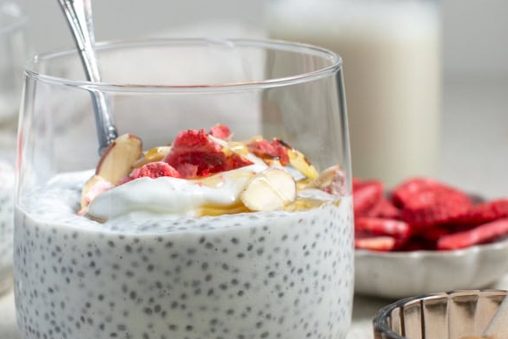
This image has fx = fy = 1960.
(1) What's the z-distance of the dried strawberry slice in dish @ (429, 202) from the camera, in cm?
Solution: About 58.1 cm.
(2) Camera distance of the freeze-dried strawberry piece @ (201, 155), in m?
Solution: About 0.483 m.
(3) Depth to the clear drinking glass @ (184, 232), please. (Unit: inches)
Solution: About 18.1 in.
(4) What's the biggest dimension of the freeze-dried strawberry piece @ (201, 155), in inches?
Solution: About 0.8 in.
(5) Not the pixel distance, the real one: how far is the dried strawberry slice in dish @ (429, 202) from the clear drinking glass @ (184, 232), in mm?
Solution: About 143 mm.
